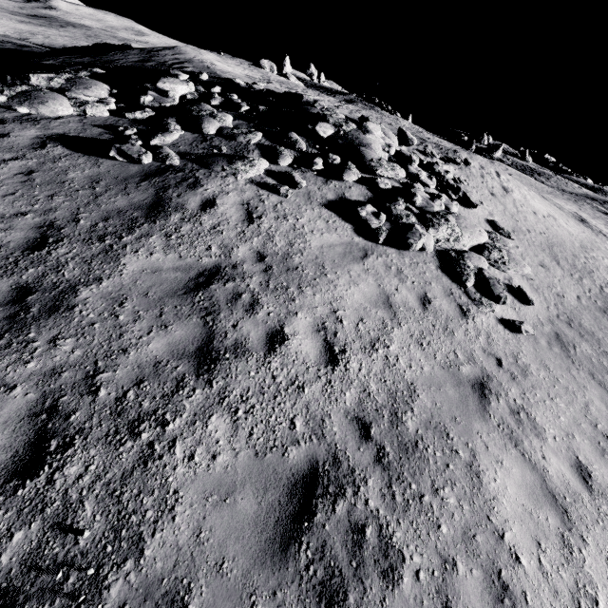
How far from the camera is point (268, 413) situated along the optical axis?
441 centimetres

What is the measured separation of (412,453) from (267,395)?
2.34 m

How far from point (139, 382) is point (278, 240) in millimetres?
4469

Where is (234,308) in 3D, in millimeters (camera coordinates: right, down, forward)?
(-1291, 79, 5621)

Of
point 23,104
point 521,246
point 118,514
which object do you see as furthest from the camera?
point 521,246

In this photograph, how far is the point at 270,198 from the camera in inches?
332

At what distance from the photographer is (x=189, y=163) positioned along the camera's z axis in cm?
859

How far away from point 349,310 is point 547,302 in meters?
7.37

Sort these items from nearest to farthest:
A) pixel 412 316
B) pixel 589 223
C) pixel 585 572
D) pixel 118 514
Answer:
pixel 118 514 < pixel 585 572 < pixel 412 316 < pixel 589 223

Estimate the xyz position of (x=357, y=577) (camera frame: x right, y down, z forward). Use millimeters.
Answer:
(580, 2950, 3283)

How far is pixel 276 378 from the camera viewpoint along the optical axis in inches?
190

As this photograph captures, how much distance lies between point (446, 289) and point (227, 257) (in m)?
5.62

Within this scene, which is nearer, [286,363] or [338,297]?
[286,363]

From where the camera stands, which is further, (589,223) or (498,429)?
(589,223)

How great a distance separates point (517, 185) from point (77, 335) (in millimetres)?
22603

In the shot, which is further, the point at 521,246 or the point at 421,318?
the point at 521,246

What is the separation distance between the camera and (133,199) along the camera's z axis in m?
7.12

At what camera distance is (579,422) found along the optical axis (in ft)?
20.3

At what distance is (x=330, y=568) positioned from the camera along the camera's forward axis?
10.8 ft

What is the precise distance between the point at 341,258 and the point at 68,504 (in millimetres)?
6428

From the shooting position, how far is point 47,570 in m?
2.81

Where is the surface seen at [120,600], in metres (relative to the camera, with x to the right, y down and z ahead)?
(-1.67, 2.70, 2.76)

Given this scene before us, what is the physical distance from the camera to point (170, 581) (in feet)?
9.53
